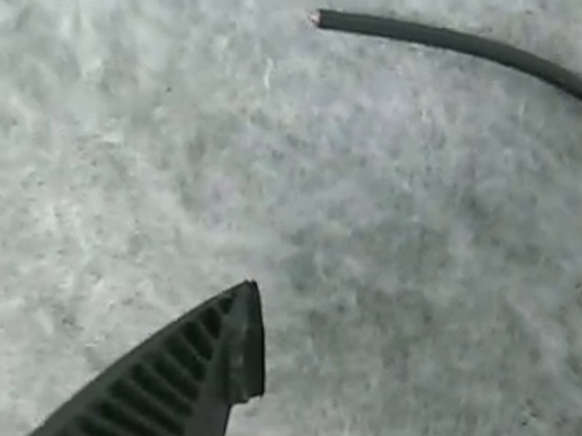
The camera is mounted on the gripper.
The distance between the camera and the point at column 556, row 319 comes out to 15 centimeters.
The distance between the camera and the point at column 456, row 57 comes out to 14 centimeters.
A string stretched from the point at column 486, row 249 to the point at column 19, row 319 would measure 9 centimeters.
From the point at column 556, row 319 to the point at column 460, row 423 it is 3 centimeters.
